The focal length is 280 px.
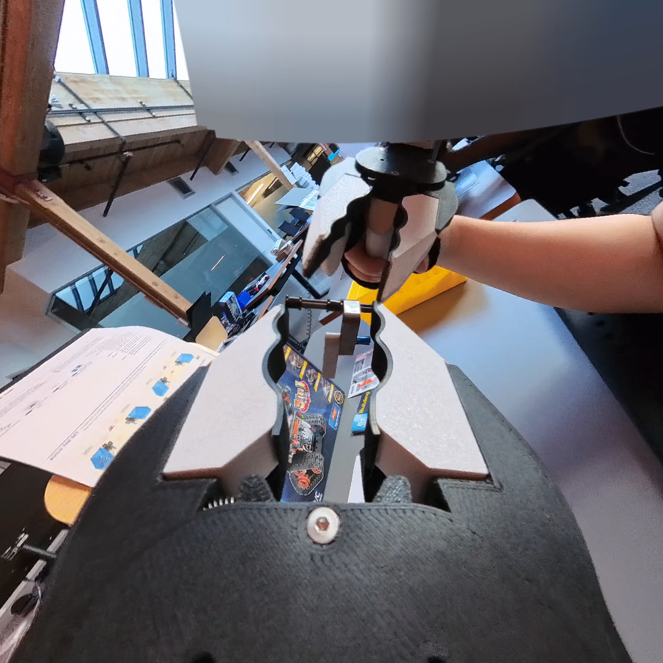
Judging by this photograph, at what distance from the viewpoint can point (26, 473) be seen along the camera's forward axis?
3.827 ft

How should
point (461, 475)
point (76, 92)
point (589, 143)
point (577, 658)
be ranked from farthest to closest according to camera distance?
point (76, 92)
point (589, 143)
point (461, 475)
point (577, 658)

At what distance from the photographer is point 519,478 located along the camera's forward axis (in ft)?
0.200

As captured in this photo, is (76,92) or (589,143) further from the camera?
(76,92)

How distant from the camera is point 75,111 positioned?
124.79 inches

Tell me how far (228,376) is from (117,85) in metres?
6.014

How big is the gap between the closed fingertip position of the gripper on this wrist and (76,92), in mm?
5316

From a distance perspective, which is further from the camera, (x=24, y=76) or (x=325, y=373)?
(x=24, y=76)

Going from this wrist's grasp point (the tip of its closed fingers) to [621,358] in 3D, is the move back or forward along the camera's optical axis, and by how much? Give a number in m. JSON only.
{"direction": "forward", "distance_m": 0.139}

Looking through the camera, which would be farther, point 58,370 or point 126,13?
point 126,13

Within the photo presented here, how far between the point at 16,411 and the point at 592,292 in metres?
0.792

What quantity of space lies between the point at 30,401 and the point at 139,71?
6.380 m

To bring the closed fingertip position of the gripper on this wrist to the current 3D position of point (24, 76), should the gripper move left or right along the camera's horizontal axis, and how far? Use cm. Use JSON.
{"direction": "left", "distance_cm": 211.7}

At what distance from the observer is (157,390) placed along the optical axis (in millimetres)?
504

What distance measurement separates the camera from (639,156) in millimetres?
863

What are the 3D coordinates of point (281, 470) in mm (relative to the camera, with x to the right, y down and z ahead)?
(-79, 219, 438)

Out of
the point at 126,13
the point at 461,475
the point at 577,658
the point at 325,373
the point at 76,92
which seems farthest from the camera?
the point at 126,13

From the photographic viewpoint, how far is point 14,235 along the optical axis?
297.3 centimetres

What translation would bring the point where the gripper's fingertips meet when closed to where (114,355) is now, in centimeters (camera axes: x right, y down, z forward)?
(-40.5, 6.0, 36.8)

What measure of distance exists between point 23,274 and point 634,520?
5.039 meters

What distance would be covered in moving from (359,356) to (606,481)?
0.491m

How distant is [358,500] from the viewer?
0.425 m

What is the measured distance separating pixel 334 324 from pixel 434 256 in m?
0.751

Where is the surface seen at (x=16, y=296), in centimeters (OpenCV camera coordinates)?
(-404.6, -45.0, 356.8)

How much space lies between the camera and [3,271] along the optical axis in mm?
3285

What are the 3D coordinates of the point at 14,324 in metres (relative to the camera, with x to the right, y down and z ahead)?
(-4.011, -0.085, 3.521)

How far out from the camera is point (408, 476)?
0.066 metres
